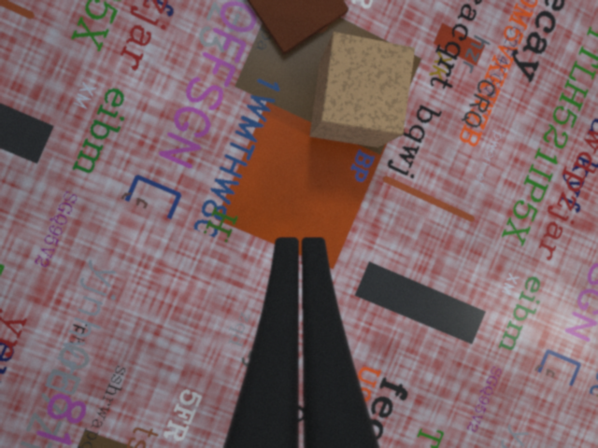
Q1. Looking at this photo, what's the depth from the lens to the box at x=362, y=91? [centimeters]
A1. 27.5 centimeters

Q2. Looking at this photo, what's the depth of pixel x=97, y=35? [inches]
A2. 12.1 inches

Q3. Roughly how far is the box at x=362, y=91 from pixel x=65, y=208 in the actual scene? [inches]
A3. 9.6 inches

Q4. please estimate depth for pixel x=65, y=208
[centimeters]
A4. 30.9 centimeters

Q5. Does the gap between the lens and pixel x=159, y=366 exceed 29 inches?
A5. No

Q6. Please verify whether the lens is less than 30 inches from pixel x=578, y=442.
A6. Yes

